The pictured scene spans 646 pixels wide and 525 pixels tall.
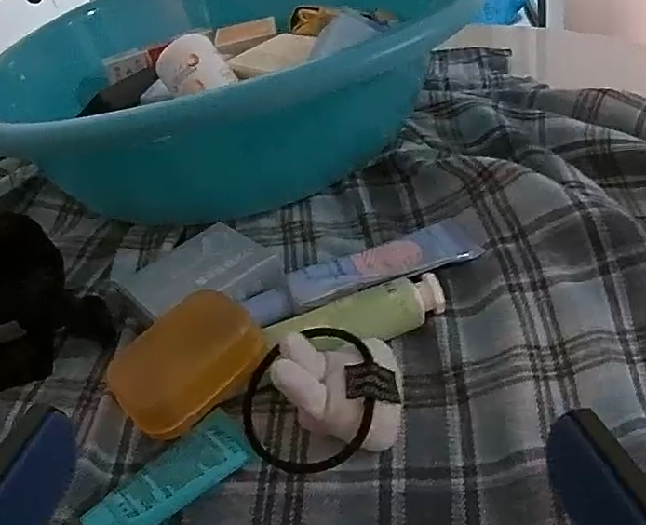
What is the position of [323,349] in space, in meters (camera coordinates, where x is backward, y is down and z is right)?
(-0.216, 0.033, 0.000)

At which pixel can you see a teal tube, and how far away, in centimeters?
(165, 482), 18.4 centimeters

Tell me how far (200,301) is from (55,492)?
0.441 feet

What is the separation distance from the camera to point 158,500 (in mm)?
178

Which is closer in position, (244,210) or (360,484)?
(360,484)

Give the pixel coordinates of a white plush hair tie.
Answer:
(337, 389)

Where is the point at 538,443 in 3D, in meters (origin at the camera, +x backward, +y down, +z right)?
(-0.179, 0.062, 0.074)

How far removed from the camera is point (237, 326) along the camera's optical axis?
8.23 inches

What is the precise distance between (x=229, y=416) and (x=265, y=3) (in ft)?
1.25

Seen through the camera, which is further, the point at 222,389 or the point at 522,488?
the point at 222,389

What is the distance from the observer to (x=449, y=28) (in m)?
0.25

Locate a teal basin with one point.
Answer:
(216, 128)

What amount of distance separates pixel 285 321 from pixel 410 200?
0.11 m

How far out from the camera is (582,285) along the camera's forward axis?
0.22 meters

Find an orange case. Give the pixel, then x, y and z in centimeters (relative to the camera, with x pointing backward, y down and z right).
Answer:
[188,361], at (-20.4, 3.6, -4.9)

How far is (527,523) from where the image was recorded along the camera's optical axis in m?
0.16

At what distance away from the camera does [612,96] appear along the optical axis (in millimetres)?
322

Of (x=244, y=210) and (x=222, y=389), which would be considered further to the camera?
(x=244, y=210)

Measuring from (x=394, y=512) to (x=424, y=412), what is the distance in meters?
0.04

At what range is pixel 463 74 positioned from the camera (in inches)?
16.47

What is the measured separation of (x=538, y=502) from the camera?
16.7 cm
